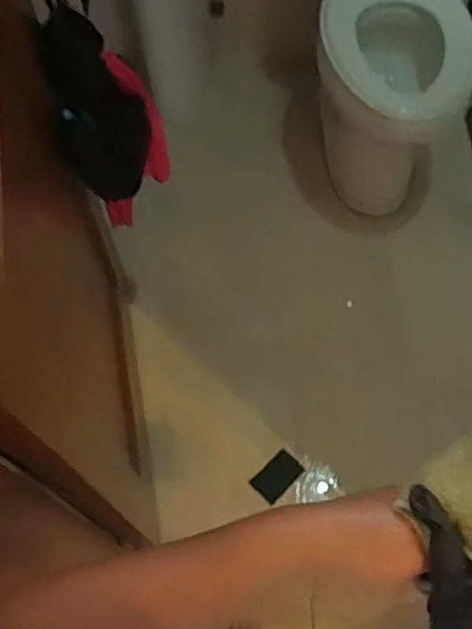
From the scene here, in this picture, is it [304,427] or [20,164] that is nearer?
[20,164]

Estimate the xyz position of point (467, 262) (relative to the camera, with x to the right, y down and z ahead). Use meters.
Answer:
(0.606, -0.131, 1.599)

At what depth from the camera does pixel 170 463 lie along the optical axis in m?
1.470

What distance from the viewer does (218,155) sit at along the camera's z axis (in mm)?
1576

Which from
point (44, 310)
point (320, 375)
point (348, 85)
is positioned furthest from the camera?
point (320, 375)

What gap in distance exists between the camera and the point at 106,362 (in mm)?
1198

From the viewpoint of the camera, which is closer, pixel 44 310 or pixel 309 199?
pixel 44 310

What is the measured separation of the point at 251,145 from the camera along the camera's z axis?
161.0 cm

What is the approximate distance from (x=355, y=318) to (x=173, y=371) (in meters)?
0.505

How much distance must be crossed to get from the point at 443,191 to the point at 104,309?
0.934 meters

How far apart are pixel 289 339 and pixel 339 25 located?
0.732 metres

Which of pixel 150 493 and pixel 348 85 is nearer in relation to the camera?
pixel 150 493

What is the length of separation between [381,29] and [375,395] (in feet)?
2.805

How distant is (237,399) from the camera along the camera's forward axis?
1.584m

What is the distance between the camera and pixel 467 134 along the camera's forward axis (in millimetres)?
1575

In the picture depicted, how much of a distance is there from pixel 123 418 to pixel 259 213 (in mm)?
698

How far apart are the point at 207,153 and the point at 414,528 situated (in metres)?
1.332

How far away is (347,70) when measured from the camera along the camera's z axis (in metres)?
1.453

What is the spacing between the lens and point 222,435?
1545 mm

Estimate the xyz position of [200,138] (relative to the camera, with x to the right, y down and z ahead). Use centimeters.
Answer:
(-8.0, -41.3, 155.3)

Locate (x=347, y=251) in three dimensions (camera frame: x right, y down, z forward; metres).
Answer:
(0.299, -0.162, 1.658)

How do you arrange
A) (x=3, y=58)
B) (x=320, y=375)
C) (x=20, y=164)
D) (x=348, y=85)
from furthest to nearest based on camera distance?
1. (x=320, y=375)
2. (x=348, y=85)
3. (x=20, y=164)
4. (x=3, y=58)

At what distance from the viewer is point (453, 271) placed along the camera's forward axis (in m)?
1.609
